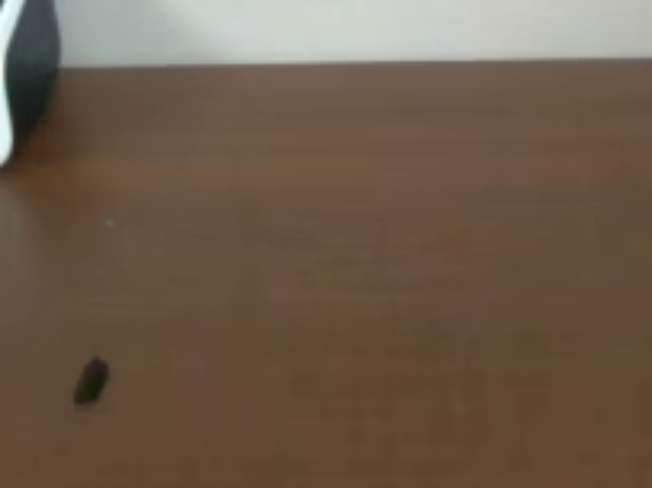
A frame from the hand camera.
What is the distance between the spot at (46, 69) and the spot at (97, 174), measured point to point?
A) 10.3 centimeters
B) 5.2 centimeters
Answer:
A
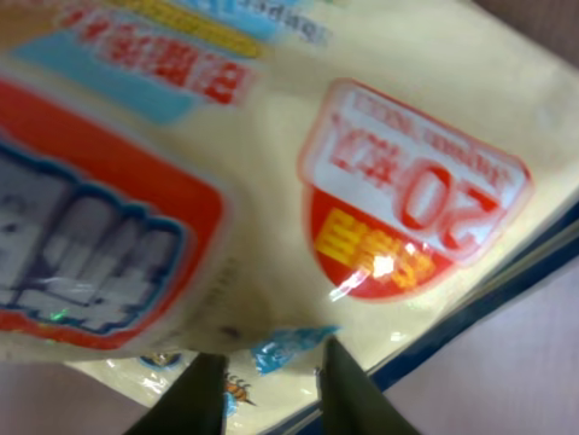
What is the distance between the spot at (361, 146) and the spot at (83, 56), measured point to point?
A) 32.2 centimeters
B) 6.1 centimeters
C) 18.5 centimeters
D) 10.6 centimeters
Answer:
B
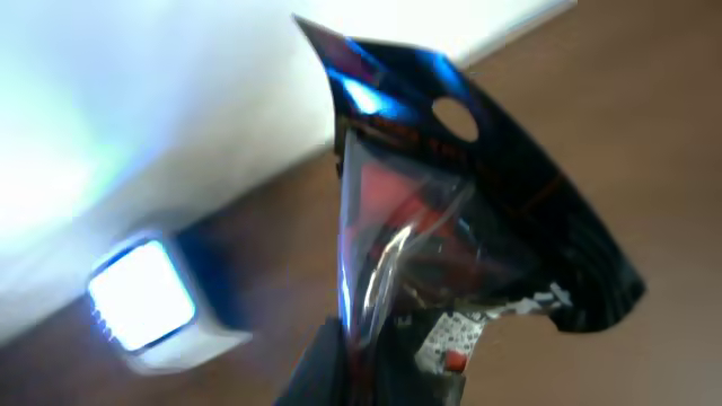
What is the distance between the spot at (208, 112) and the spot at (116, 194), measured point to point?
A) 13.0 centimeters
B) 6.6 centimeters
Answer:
A
